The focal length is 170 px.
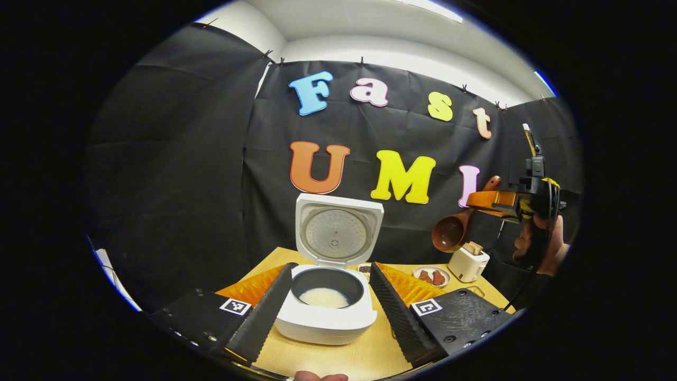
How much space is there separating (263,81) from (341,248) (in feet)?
3.626

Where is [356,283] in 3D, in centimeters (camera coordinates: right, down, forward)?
(5.3, 29.0, 40.6)

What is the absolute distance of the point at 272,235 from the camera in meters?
0.875

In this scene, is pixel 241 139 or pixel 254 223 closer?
pixel 241 139

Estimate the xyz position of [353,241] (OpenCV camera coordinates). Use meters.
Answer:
(0.046, 0.155, 0.448)

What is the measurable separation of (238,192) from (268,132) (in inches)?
16.07

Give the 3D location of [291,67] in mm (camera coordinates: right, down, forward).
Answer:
(-296, -911, 776)

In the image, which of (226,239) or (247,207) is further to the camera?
(247,207)

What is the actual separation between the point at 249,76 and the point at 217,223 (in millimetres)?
917

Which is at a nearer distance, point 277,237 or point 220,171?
point 220,171

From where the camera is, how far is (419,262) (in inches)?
32.89

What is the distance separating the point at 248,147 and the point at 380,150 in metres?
0.705

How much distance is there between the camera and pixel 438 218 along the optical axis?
807 millimetres

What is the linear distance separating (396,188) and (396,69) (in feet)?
2.891

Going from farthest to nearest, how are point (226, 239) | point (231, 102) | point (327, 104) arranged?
point (327, 104) → point (226, 239) → point (231, 102)

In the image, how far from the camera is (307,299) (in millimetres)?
399

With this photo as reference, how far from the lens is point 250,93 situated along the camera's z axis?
699mm

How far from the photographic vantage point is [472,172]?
2.415 feet

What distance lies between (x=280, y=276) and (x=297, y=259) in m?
0.702

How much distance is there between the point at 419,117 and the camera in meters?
0.780

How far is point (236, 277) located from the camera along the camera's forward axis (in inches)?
30.00

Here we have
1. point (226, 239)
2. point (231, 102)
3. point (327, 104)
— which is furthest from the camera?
point (327, 104)

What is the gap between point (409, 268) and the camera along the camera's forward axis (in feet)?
2.272
